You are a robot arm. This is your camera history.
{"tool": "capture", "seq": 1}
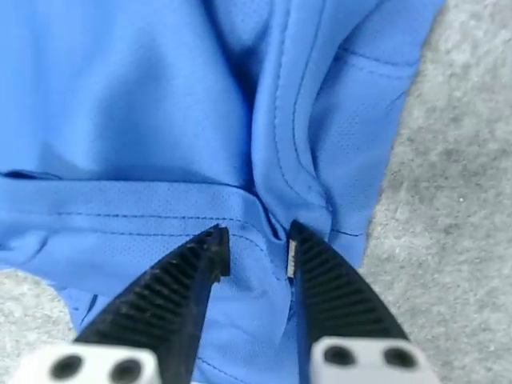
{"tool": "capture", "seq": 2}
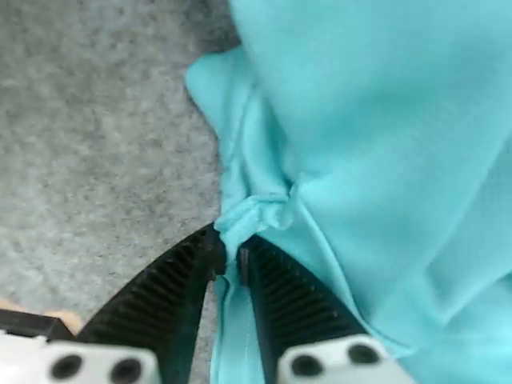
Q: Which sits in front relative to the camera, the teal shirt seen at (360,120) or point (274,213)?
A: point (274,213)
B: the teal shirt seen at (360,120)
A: B
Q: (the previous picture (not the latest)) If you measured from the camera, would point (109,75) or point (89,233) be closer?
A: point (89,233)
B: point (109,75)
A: B
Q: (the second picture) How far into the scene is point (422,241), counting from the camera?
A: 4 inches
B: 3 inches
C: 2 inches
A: A
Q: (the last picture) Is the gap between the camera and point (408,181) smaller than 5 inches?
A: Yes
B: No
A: A
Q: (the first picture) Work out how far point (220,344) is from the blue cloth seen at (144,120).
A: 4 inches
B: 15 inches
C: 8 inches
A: A
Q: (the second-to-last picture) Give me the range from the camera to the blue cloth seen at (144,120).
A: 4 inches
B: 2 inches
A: A
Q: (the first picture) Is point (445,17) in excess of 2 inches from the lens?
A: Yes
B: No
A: A
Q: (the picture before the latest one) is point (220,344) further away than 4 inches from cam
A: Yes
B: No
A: A
